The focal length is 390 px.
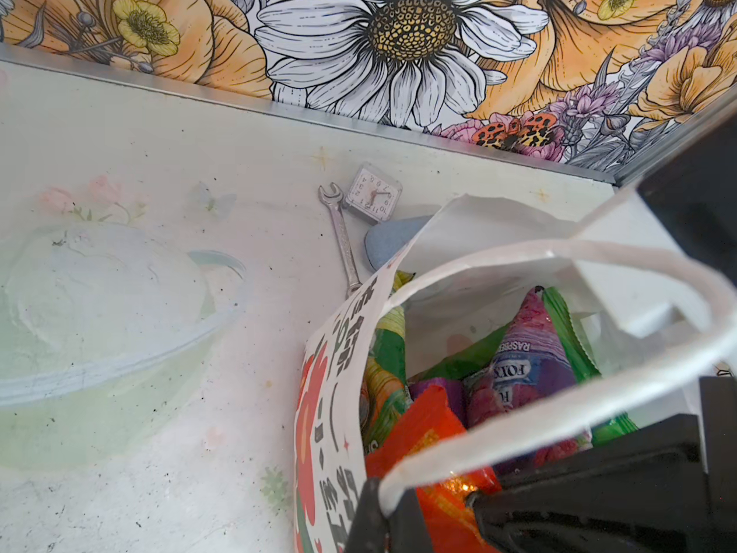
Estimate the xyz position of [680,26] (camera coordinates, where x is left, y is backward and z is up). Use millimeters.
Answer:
(-415, -499, 309)

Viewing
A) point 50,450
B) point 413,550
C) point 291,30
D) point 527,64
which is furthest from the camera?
point 527,64

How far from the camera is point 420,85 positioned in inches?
21.04

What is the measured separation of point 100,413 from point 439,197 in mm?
437

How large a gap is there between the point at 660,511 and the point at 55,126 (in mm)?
516

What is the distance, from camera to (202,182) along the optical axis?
0.43m

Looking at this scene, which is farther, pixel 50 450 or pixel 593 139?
pixel 593 139

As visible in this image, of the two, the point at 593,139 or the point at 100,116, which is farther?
the point at 593,139

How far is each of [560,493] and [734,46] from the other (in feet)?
2.39

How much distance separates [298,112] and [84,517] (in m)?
0.45

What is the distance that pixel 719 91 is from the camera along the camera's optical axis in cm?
61.6

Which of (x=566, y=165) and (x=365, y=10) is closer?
(x=365, y=10)

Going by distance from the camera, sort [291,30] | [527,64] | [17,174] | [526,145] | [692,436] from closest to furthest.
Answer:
1. [692,436]
2. [17,174]
3. [291,30]
4. [527,64]
5. [526,145]

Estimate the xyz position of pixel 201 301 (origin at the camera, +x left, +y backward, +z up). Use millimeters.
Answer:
(156, -379, -22)

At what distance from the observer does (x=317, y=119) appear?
1.759 feet

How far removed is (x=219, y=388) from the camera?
354 mm

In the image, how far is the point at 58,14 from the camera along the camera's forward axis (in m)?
0.41

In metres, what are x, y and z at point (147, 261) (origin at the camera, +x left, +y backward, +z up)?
(0.203, -0.376, 0.013)

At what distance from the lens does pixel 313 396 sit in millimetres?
219

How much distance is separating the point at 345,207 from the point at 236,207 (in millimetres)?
123

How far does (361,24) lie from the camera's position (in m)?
0.45

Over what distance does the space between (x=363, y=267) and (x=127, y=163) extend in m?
0.26

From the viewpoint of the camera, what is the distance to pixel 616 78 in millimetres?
564
